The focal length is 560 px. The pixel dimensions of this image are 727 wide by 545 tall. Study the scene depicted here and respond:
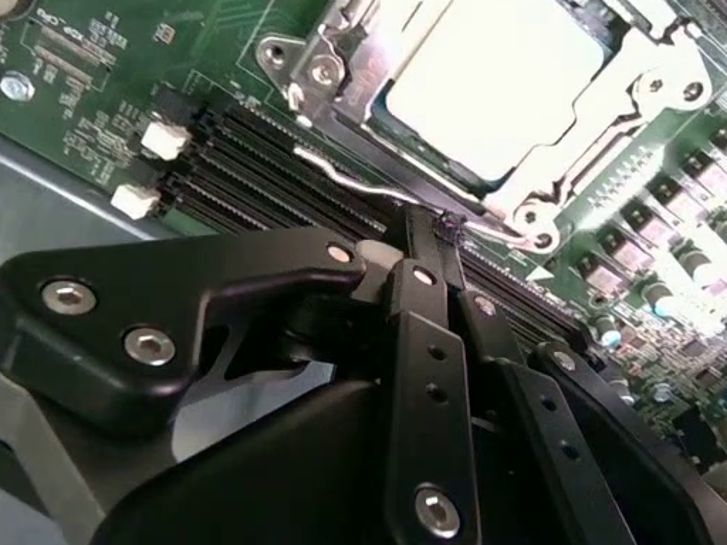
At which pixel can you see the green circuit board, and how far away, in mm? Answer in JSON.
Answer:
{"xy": [97, 63], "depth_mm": 146}

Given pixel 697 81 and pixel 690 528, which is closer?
pixel 690 528

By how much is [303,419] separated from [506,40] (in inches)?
4.02

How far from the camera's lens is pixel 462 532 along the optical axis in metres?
0.062

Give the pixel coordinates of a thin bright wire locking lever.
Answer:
(332, 172)

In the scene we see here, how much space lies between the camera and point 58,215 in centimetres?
16.0

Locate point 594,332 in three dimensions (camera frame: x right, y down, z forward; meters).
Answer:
(0.077, 0.020, 0.186)

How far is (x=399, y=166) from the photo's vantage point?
0.515 ft

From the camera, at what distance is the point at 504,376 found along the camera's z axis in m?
0.097

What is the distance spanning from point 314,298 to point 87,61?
3.77 inches

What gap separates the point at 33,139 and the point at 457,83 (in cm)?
11.8

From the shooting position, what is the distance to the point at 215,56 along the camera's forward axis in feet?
0.473

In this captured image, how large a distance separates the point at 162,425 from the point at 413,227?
0.087m

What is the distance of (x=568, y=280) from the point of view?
179 millimetres

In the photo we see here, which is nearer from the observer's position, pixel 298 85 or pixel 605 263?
pixel 298 85

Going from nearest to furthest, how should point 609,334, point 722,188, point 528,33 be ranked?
point 528,33
point 722,188
point 609,334

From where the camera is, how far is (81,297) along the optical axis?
0.240 ft

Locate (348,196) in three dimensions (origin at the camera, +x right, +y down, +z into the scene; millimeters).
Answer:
(-4, -22, 163)

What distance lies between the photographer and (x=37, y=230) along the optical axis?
16.3 cm
